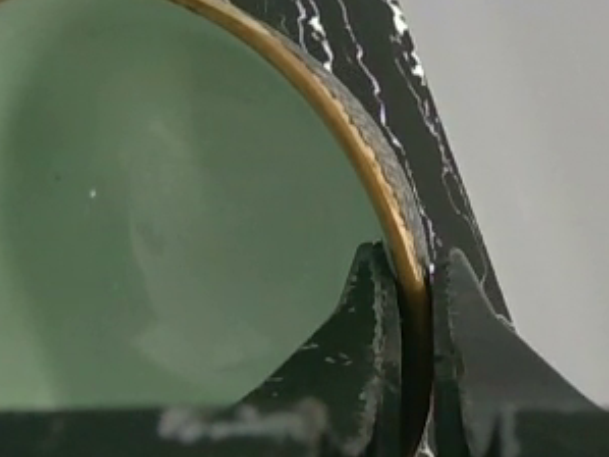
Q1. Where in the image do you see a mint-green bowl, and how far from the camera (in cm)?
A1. (117, 215), 18.7 centimetres

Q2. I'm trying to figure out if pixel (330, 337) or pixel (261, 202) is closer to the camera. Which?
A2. pixel (330, 337)

